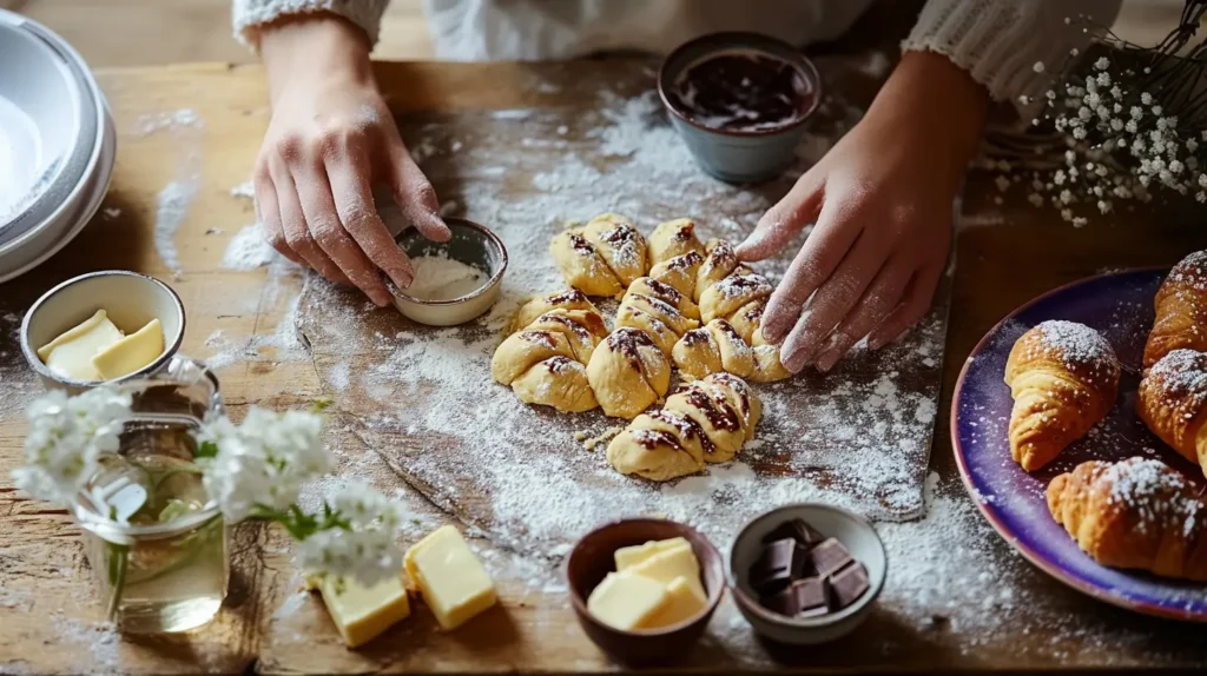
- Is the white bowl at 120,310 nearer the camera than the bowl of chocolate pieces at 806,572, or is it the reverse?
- the bowl of chocolate pieces
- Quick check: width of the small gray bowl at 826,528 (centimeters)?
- approximately 8.4 centimeters
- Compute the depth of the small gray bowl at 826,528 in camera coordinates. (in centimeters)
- approximately 92.7 centimeters
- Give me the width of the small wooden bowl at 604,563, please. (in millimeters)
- approximately 81 millimeters
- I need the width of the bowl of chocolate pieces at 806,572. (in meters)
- approximately 0.084 meters
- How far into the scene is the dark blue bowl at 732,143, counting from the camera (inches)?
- approximately 45.9 inches
